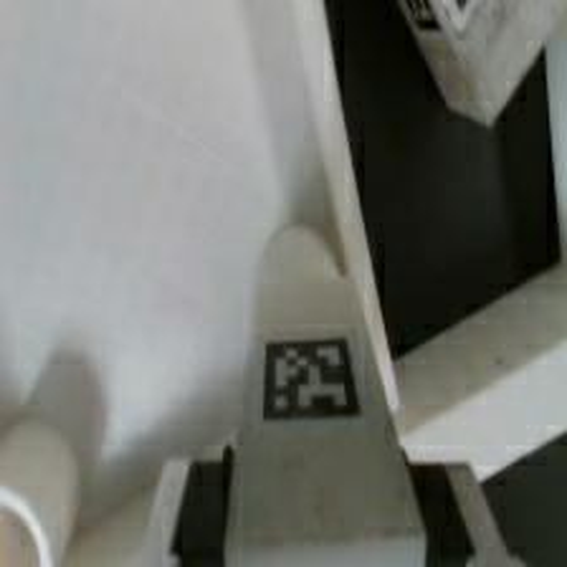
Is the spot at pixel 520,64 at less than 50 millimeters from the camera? no
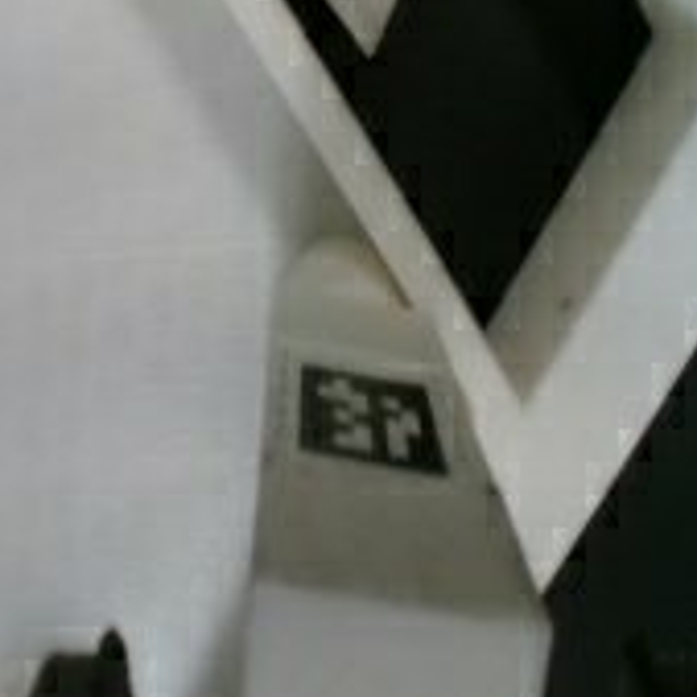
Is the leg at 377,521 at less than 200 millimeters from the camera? yes
